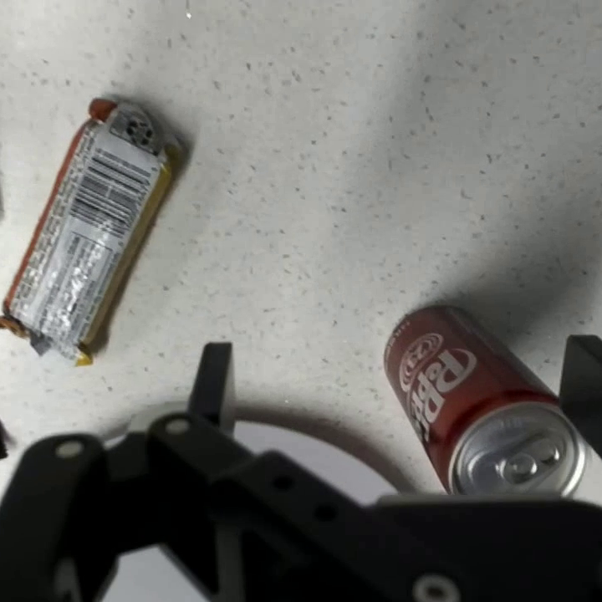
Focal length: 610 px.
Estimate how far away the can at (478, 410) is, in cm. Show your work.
Actual size ≈ 5.1 cm
Endpoints: (424, 445), (534, 376)
Size in pixels = √((534 - 424)² + (445 - 376)²) = 130 px
Depth = focal length · actual size / size in pixels = 610 · 5.1 / 130 = 23.9 cm
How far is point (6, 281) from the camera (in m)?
0.30
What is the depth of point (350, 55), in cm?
27.5
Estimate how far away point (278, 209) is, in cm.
29.6
